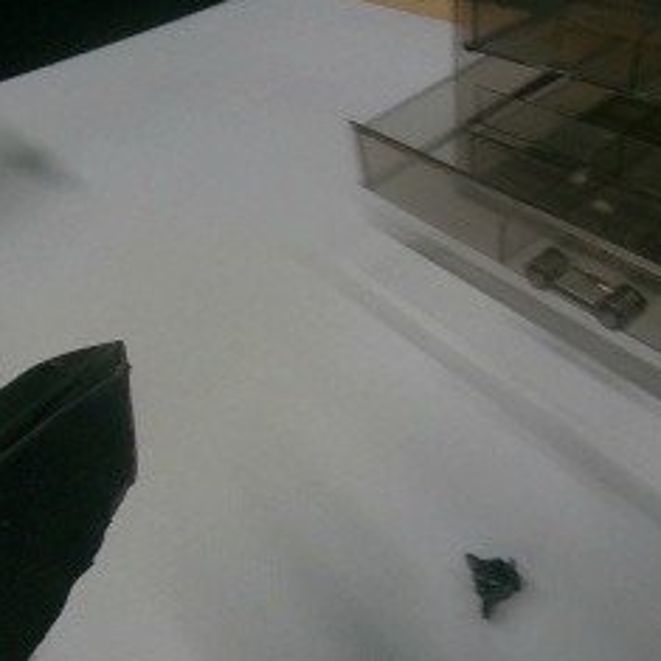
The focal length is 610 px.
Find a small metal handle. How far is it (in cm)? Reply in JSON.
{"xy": [614, 302], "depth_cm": 16.8}
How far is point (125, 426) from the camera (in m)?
0.08
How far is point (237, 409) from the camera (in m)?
0.22
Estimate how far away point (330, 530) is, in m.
0.18
